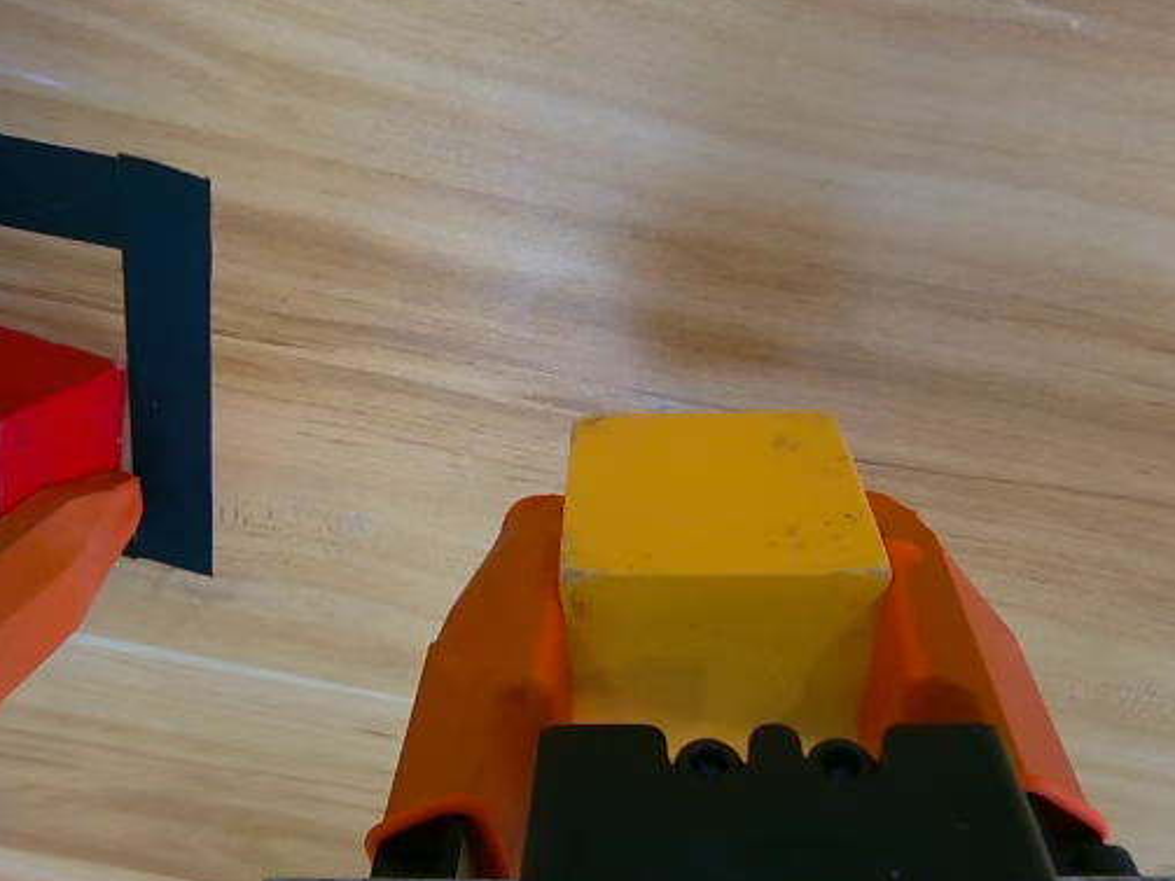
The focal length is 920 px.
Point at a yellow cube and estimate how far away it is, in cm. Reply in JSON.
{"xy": [725, 562], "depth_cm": 11.9}
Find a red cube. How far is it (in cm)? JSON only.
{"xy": [24, 410], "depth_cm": 18.5}
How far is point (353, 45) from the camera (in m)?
0.181
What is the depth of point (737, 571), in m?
0.118
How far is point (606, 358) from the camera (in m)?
0.207
